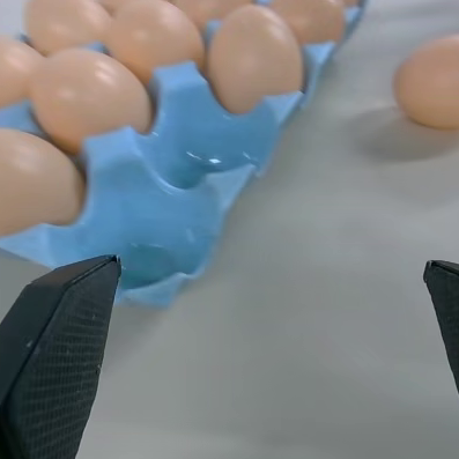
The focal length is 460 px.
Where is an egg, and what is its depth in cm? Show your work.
Position in the image: (256, 60)
Edge pixels: (233, 13), (267, 95)
Apparent span = √((267 - 233)² + (95 - 13)²) = 89 px
Physical span ≈ 3.6 cm
Depth = focal length · physical span / apparent span = 460 · 3.6 / 89 = 18.6 cm
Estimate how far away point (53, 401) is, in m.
0.067
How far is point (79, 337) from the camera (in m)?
0.078
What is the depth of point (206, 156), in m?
0.177
